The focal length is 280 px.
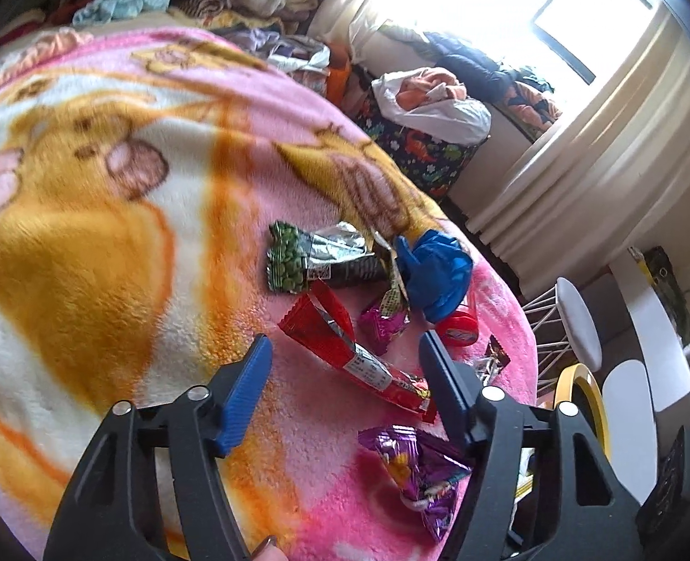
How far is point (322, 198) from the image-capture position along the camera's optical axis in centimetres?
20.4

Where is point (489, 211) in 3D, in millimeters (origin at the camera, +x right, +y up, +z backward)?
(657, 310, -1120)

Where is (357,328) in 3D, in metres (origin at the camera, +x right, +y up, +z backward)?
(0.008, -0.028, -0.161)

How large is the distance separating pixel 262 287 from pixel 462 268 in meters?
0.134

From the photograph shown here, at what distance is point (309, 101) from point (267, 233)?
0.819 ft

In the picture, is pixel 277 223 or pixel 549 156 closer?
pixel 277 223

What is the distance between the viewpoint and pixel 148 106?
17.8 centimetres

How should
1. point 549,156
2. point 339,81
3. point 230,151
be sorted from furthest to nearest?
point 339,81
point 549,156
point 230,151

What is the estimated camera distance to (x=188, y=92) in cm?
21.8

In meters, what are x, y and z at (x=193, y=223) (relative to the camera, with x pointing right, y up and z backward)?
(-0.085, 0.032, -0.138)

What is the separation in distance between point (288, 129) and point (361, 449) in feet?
0.879

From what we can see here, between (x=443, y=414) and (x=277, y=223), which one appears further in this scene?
(x=277, y=223)

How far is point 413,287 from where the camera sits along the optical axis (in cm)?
18.8

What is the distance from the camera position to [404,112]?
83.7 cm

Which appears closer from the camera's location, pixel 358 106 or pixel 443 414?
pixel 443 414

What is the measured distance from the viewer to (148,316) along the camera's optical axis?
9.8 cm

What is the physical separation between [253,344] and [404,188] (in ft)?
0.703

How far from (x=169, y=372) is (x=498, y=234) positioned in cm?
137.6

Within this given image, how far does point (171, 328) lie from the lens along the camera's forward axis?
0.335 feet

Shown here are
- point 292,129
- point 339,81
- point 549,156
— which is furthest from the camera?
point 339,81

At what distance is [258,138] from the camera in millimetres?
194

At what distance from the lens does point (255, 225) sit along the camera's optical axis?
0.162 m

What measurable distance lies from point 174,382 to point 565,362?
44.69 inches
